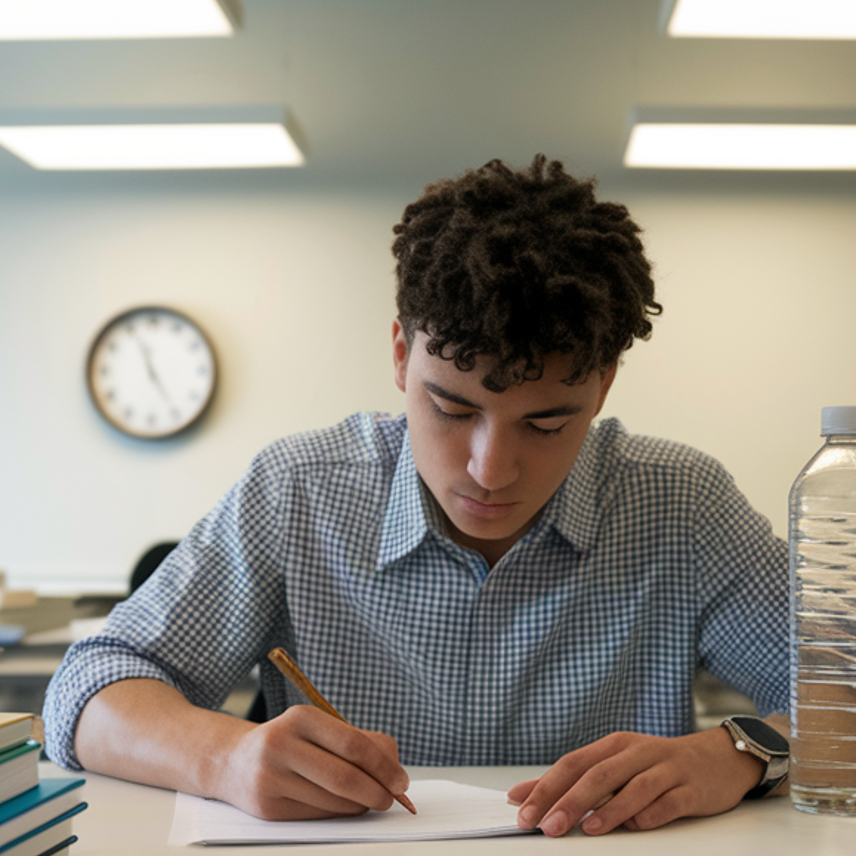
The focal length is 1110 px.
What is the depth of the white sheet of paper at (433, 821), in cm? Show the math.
Edge pixels: (172, 818), (518, 809)
Physical span ≈ 28.1 cm
Span in pixels = √((518 - 172)² + (818 - 809)²) = 346 px
Depth = focal length × physical span / span in pixels = 1110 × 28.1 / 346 = 90.1 cm
